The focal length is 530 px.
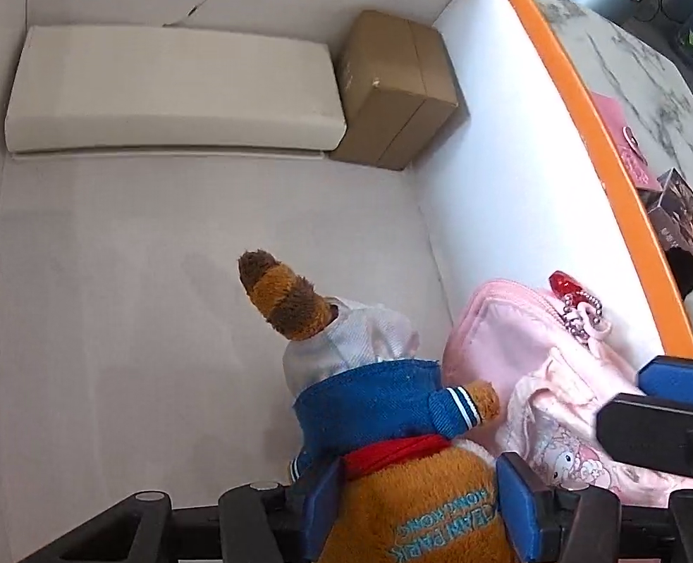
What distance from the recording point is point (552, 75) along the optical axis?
0.184 m

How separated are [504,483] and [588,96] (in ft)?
0.450

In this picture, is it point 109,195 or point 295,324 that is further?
point 109,195

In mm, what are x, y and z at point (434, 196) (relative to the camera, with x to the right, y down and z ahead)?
(43, -42, 256)

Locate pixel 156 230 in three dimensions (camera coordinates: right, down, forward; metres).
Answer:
(-0.078, -0.022, 0.206)

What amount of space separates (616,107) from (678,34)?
240.7cm

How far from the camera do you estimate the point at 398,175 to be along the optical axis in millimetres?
270

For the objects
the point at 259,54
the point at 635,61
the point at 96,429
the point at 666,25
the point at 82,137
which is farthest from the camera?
the point at 666,25

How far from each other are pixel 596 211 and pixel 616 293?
30 mm

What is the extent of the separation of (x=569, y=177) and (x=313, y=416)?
124 mm

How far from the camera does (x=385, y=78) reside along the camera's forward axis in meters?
0.216

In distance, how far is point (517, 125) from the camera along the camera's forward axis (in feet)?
0.666

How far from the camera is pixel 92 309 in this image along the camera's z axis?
0.182m

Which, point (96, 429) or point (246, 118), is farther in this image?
point (246, 118)

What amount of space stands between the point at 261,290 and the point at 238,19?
15.9cm

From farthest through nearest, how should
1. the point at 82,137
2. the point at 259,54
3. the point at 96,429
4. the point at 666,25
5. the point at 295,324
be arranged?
the point at 666,25 > the point at 259,54 > the point at 82,137 > the point at 96,429 > the point at 295,324

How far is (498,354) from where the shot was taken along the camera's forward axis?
159 mm

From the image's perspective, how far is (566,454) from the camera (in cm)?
13.2

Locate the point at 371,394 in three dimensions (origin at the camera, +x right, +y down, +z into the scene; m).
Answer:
(0.006, 0.030, 0.137)

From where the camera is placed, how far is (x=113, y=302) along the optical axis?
187mm

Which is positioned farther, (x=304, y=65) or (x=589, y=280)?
(x=304, y=65)

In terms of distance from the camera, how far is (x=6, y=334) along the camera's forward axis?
0.536ft

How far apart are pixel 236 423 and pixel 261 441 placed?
12mm
